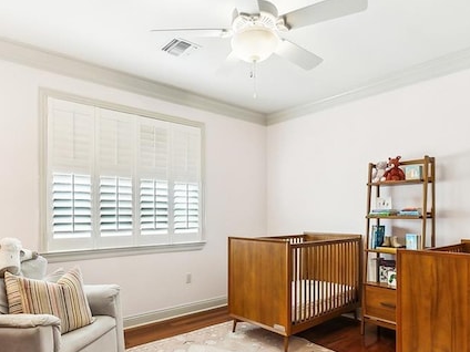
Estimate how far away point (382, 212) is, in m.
3.129
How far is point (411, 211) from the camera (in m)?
2.992
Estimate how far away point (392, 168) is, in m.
3.105
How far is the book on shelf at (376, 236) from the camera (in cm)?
319.5
